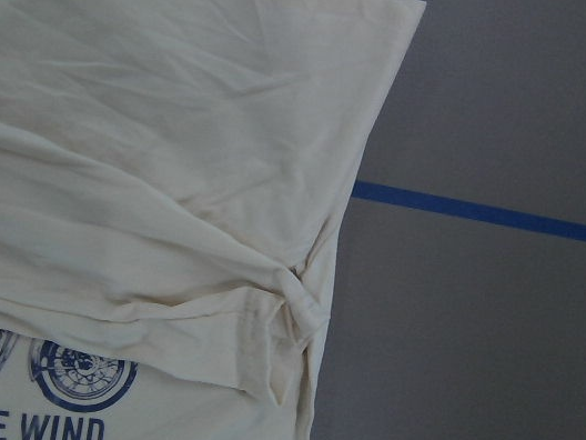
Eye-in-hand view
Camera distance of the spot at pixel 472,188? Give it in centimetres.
That's 30.7 centimetres.
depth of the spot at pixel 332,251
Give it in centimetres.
Depth: 29.0 centimetres.
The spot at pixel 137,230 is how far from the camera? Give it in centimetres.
I'd estimate 27.1 centimetres.
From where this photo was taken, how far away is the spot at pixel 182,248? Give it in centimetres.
It's about 27.6 centimetres away.
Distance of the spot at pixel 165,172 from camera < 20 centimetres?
no
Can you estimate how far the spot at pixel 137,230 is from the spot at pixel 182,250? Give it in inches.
Looks like 1.0 inches.
